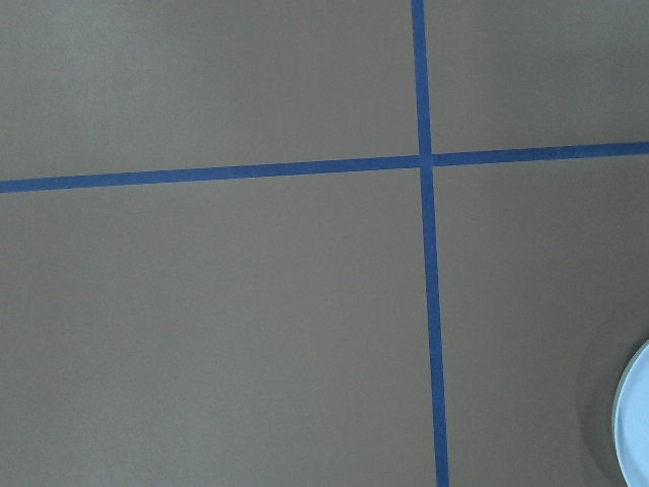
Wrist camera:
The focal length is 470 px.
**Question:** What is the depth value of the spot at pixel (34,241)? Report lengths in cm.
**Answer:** 40.1 centimetres

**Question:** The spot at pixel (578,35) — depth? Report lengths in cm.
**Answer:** 39.2 centimetres

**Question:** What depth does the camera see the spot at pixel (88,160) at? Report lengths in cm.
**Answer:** 40.2 centimetres

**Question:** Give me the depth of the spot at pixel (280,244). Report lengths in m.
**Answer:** 0.395 metres

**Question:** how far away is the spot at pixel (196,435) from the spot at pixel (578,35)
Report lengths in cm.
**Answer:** 46.1 centimetres

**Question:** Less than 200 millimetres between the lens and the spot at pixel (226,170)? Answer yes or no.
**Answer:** no

